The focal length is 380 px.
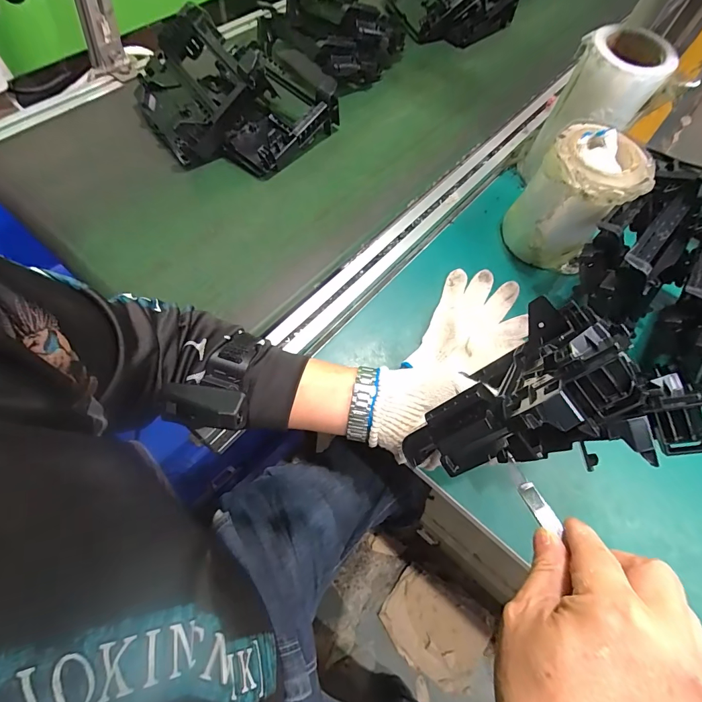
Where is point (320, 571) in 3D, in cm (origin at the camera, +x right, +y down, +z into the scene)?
(-4.2, 30.4, 52.0)

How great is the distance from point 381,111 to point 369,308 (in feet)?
1.279

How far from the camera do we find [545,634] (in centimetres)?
17.1

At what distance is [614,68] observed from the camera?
476 millimetres

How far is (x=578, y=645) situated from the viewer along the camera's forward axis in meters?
0.160

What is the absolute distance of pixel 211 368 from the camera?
335 mm

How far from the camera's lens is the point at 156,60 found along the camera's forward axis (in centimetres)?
57.4

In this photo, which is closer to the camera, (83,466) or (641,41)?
(83,466)

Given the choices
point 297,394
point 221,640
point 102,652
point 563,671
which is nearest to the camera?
point 563,671

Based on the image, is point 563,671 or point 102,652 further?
point 102,652

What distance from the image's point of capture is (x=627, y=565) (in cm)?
20.0

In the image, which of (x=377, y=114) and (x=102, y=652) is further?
(x=377, y=114)

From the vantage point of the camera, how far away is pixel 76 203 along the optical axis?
55.3 cm

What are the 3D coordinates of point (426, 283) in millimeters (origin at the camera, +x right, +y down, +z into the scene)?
(112, -100, 558)

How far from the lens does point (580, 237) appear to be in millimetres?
512

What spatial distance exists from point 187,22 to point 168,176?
0.232 meters

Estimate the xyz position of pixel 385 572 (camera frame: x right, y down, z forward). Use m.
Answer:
(0.105, 0.672, 1.147)

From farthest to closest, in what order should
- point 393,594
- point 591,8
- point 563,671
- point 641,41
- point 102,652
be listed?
point 393,594, point 591,8, point 641,41, point 102,652, point 563,671

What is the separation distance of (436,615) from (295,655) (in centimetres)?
90.0

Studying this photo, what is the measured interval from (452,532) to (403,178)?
3.036ft

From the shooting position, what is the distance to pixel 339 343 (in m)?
0.501

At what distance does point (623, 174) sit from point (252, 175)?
48.7 centimetres

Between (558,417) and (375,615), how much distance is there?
43.65 inches
